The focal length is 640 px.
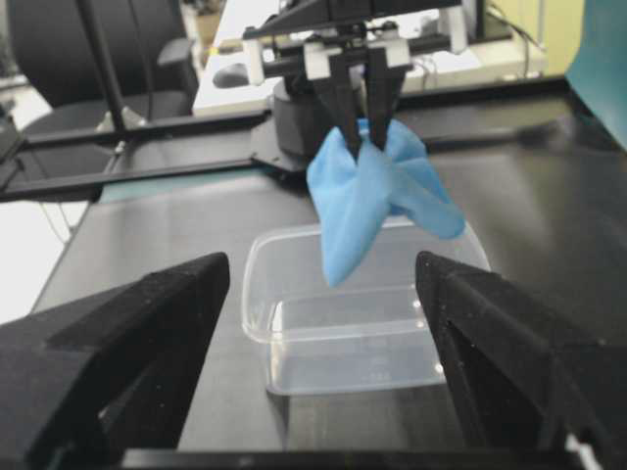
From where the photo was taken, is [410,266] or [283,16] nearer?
[283,16]

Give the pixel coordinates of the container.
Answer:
(342, 332)

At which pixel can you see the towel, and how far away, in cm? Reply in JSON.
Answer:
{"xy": [363, 207], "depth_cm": 38.1}

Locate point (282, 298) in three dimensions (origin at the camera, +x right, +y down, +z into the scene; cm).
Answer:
(-2.4, 4.7, 55.7)

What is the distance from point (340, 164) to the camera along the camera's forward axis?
1.400 feet

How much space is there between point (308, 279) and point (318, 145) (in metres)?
0.211

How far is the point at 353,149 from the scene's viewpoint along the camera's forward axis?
425 mm

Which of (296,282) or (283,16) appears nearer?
(283,16)

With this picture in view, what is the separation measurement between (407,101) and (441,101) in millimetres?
46

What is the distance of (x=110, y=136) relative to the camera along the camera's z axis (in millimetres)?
866

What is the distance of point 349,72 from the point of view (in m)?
0.412

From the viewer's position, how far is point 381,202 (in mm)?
378

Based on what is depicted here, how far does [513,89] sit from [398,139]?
0.474 metres

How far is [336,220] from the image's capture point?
0.400 m

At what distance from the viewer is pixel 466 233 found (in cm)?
51.2

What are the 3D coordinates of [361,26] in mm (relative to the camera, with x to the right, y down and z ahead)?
(33, -139, 408)

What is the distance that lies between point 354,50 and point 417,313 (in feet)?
0.778

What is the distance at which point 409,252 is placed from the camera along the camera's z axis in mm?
570
